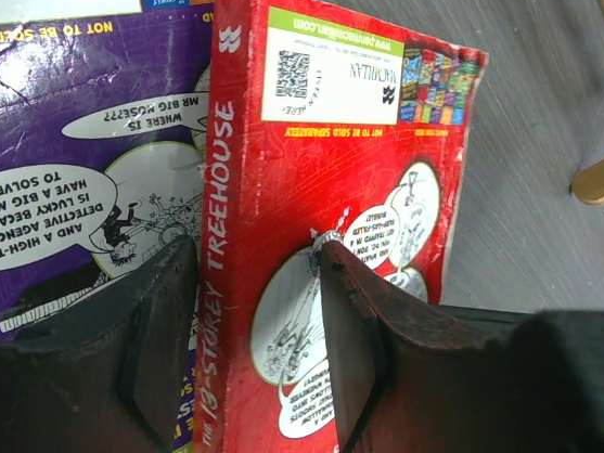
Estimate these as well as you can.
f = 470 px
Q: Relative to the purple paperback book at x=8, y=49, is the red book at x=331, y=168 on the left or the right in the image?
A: right
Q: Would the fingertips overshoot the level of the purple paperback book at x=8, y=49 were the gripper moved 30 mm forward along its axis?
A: yes
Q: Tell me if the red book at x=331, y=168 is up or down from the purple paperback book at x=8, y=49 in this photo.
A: down
